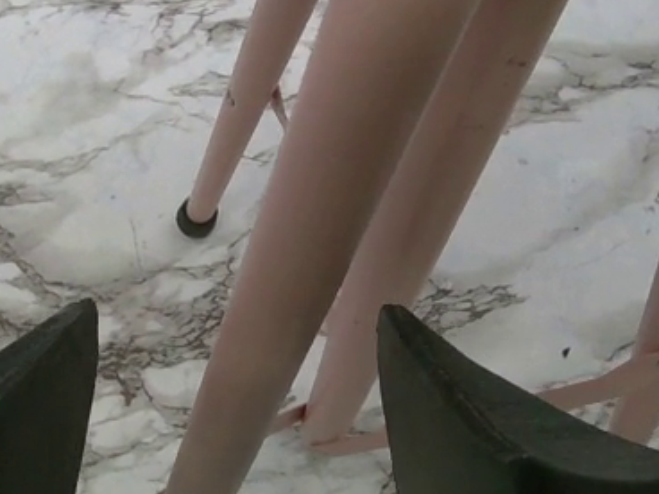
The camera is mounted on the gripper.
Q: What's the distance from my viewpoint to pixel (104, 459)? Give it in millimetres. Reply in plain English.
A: Pixel (104, 459) lies at roughly 300 millimetres from the camera.
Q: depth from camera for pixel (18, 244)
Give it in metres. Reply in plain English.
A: The depth of pixel (18, 244) is 0.343 metres.
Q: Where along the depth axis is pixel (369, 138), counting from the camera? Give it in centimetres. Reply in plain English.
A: The z-distance from the camera to pixel (369, 138) is 12.0 centimetres.
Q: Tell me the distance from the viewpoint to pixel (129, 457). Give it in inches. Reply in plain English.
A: Relative to the camera, pixel (129, 457) sits at a depth of 11.9 inches.
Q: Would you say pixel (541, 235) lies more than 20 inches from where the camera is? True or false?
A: false
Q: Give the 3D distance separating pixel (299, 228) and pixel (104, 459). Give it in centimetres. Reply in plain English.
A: Measured point to point, pixel (299, 228) and pixel (104, 459) are 21.6 centimetres apart.
